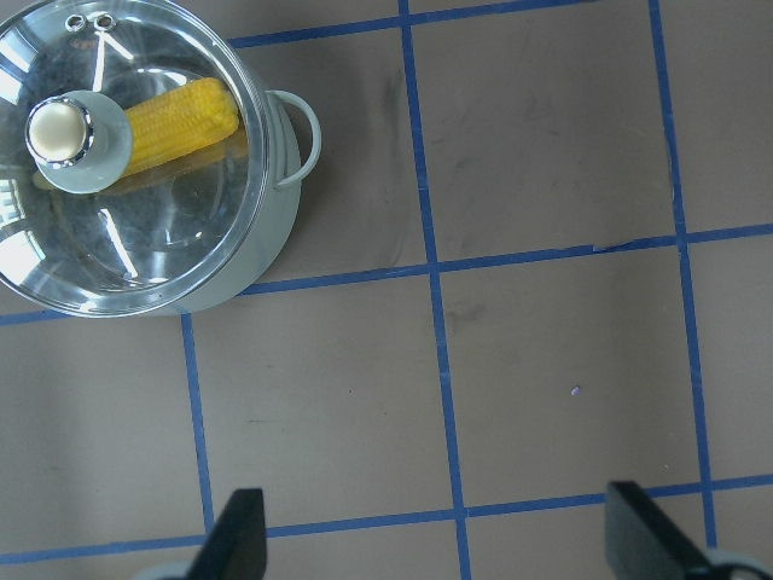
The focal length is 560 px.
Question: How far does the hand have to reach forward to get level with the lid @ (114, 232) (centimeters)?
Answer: 33.5

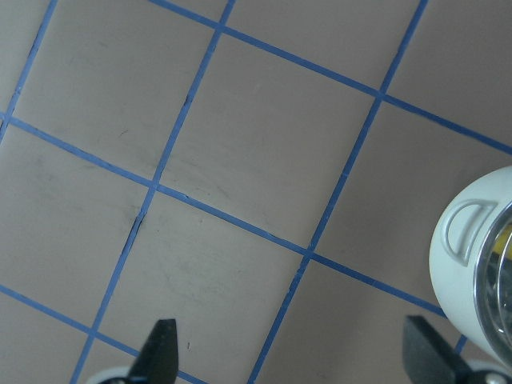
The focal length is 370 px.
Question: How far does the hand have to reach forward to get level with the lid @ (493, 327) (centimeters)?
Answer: 20.5

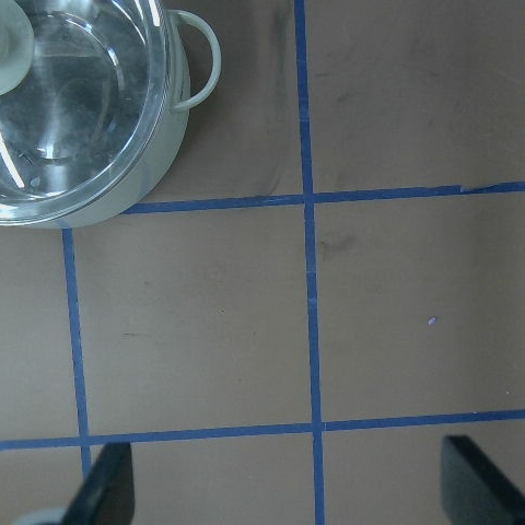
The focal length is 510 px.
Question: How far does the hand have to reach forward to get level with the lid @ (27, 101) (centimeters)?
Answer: 29.8

